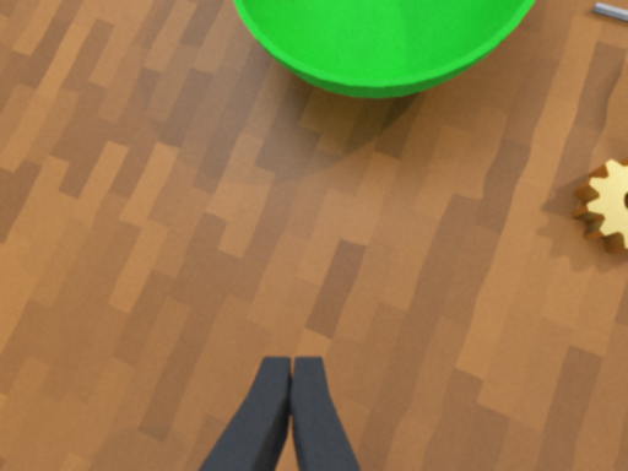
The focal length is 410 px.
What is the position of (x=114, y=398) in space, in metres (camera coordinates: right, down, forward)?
(-0.089, 0.073, 0.184)

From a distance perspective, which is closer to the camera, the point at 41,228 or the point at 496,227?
the point at 496,227

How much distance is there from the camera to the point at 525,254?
17.5cm

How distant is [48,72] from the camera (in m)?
0.220

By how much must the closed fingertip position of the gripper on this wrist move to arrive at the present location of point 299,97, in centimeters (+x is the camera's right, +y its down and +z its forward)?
(-0.1, -11.2, 7.4)

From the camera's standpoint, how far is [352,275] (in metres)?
0.182

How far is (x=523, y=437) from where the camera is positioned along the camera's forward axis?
0.162 meters

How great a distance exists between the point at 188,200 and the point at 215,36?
0.291 ft

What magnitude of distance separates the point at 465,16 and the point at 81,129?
0.197 meters

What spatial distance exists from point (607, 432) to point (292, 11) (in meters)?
0.227

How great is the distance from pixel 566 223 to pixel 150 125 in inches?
7.88

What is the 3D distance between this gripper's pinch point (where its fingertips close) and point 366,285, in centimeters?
6.5

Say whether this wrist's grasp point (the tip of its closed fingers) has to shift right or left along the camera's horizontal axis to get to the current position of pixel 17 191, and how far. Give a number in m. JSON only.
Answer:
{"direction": "left", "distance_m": 0.145}

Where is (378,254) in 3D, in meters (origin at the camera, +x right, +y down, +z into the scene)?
(0.029, 0.008, 0.182)

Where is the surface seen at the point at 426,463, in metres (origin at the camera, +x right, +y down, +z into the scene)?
(0.045, 0.091, 0.164)

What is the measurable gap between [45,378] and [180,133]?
0.131 meters

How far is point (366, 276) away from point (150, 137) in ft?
0.419

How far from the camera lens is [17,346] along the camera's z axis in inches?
7.61

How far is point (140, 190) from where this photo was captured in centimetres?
20.1

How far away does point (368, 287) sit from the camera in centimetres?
18.0

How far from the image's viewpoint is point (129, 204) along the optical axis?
20.0 centimetres

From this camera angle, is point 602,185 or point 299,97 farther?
point 299,97

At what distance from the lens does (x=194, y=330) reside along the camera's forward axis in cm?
18.5
